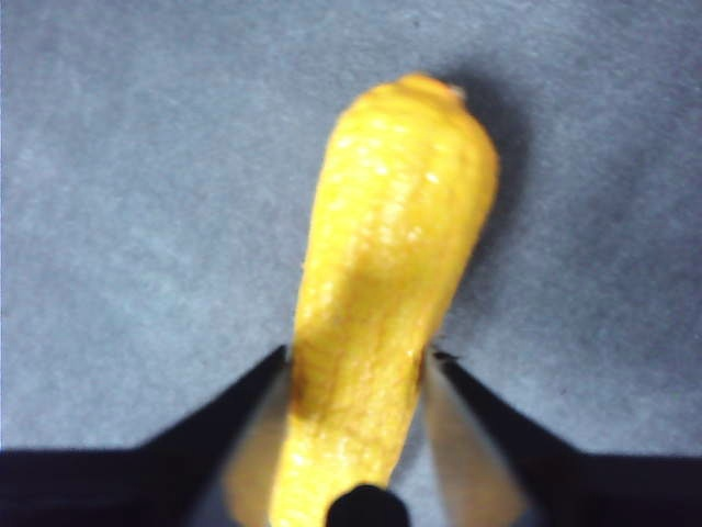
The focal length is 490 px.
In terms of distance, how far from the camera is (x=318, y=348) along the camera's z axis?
11.9cm

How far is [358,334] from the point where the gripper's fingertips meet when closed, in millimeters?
20

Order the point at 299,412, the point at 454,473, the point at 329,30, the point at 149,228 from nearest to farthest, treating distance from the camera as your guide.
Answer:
the point at 454,473 < the point at 299,412 < the point at 329,30 < the point at 149,228

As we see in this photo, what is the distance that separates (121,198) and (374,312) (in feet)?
0.355

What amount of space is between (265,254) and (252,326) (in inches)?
1.00

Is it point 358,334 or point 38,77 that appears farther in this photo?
point 38,77

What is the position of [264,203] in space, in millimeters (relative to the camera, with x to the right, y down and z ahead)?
(-30, -19, 159)

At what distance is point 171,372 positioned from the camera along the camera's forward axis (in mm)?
176

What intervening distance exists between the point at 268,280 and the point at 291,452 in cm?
5.6

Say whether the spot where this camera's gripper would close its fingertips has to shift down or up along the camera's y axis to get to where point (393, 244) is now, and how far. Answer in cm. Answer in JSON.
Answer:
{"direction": "up", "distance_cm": 3.0}

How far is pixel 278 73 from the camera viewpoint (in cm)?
15.2

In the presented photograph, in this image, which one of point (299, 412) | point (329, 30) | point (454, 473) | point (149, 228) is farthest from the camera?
point (149, 228)

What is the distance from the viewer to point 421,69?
141mm

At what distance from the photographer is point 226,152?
6.27 inches

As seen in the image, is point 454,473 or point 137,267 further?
point 137,267

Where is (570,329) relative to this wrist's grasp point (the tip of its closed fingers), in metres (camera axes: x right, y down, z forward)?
(0.060, -0.007, 0.007)

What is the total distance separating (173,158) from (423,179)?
3.79 inches

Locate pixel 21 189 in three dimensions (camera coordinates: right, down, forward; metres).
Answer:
(-0.123, -0.026, 0.181)

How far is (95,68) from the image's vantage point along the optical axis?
166 millimetres

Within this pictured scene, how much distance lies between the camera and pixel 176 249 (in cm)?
16.9

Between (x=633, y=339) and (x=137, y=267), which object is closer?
(x=633, y=339)

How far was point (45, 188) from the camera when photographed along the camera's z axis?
178mm

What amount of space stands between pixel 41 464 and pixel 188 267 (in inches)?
4.62

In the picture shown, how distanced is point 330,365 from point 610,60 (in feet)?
0.349

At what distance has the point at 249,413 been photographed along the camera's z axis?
0.300 feet

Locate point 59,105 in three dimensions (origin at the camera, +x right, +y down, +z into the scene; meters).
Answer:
(-0.104, -0.054, 0.172)

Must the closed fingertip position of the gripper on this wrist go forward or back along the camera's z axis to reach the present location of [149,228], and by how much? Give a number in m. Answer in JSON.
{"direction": "forward", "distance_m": 0.036}
